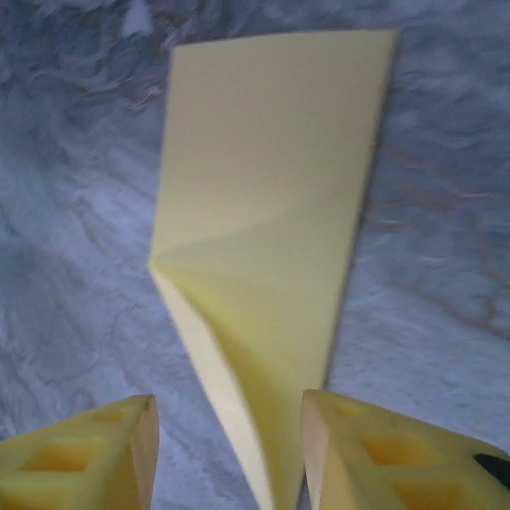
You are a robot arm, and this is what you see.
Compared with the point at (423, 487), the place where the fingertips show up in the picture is higher.
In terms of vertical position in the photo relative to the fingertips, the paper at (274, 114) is further up.
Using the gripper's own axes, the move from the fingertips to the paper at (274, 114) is 0.7 in right, 2.1 in up and 3.8 in forward.
